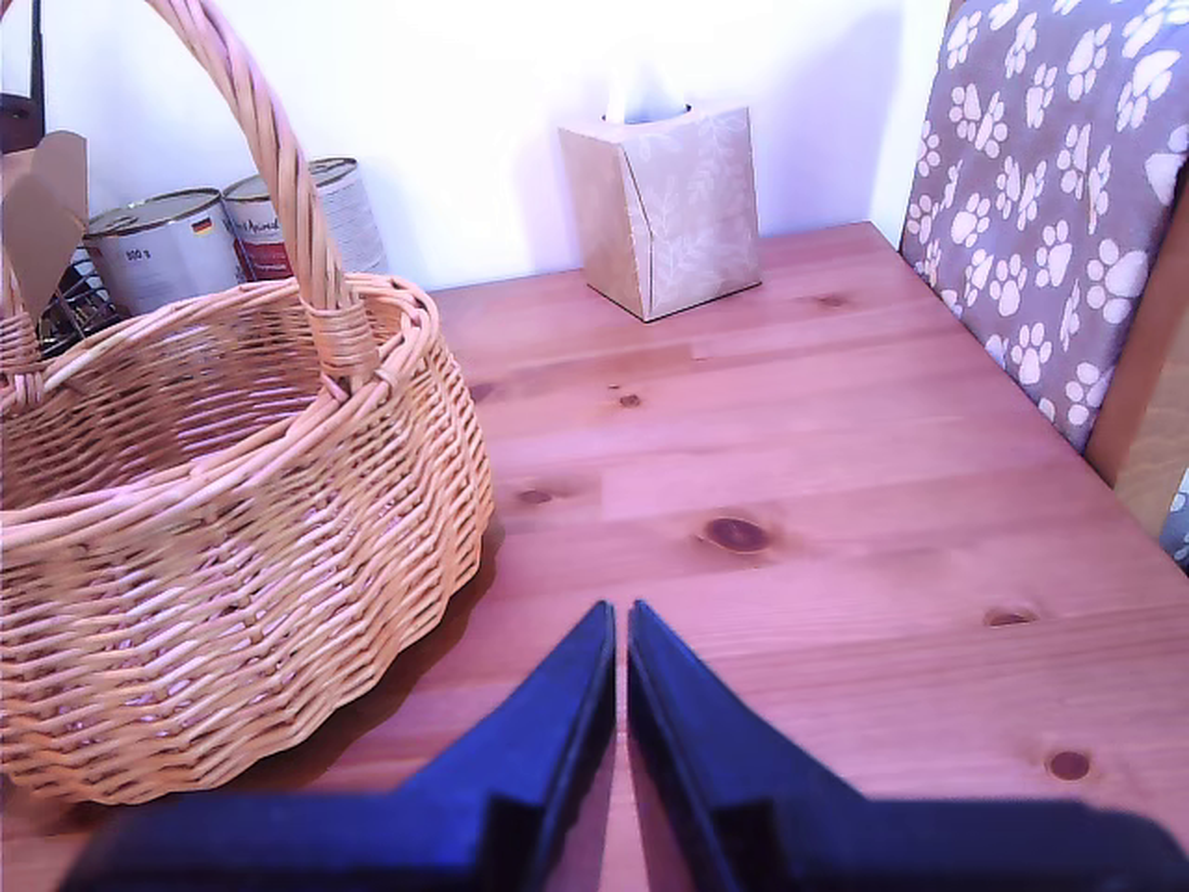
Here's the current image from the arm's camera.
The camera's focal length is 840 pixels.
1. In a top-bottom mirrored copy of this photo, which side shows the paw-print fabric seen at column 1067, row 186, left or right?
Right
2. Should someone behind the camera, looking the same way, grab the woven basket seen at column 225, row 502 with their left or right hand to avoid reaching across their body?
Left
